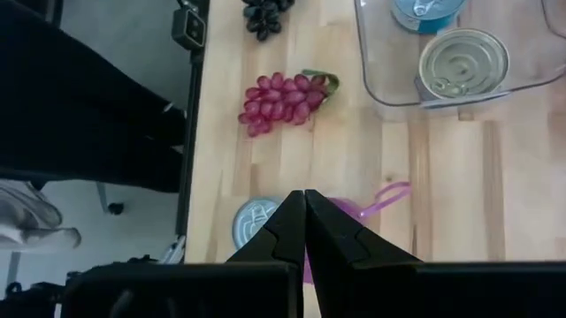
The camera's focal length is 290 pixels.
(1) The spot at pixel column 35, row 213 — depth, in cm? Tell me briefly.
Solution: I'd estimate 103.4 cm.
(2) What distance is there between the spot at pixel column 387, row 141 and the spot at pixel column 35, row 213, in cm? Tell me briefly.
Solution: Close to 124.9 cm.
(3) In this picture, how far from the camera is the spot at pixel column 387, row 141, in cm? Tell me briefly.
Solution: 36.5 cm or so.
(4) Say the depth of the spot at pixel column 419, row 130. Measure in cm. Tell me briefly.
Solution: Roughly 35.5 cm from the viewpoint.
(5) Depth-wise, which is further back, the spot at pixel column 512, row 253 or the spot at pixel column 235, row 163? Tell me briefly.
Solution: Looks like the spot at pixel column 235, row 163.
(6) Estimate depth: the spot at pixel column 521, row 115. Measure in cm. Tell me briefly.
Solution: Approximately 32.5 cm.
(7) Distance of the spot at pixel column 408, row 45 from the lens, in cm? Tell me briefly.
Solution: Depth: 37.2 cm.
